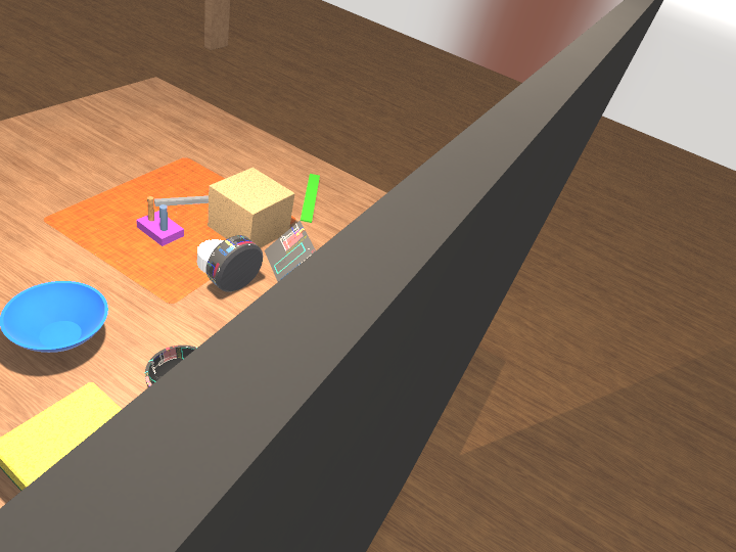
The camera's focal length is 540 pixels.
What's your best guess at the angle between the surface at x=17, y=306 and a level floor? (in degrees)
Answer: 59
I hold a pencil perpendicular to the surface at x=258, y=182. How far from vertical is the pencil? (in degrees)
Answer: 0
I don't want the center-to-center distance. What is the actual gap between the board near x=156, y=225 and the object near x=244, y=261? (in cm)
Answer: 11.6
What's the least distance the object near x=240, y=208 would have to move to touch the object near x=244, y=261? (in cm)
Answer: 3.5
